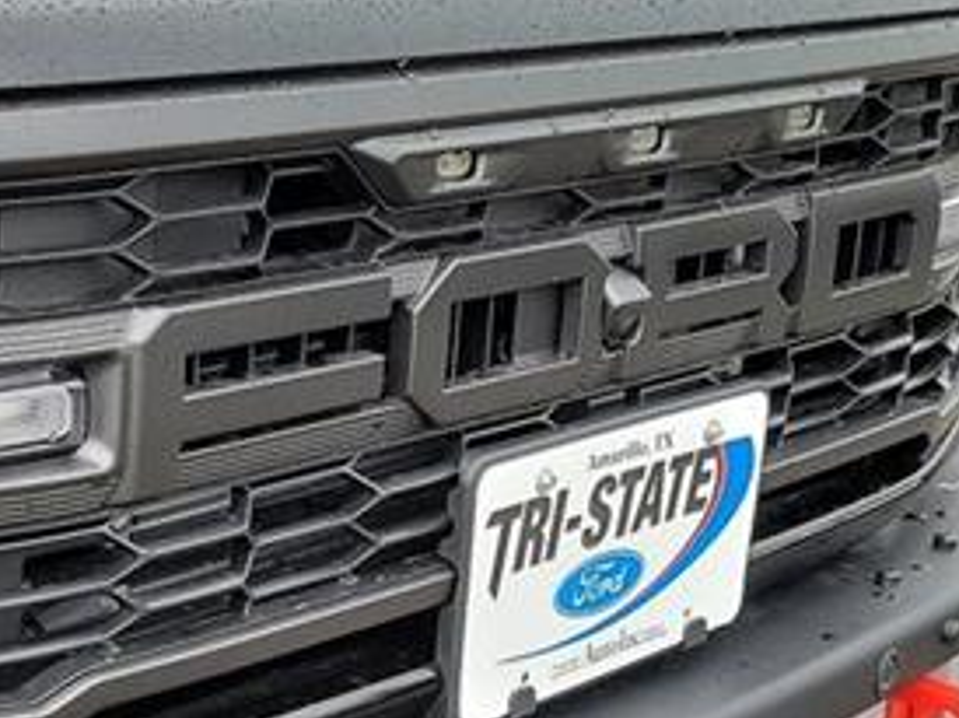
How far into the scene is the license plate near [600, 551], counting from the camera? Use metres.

About 2.22 metres

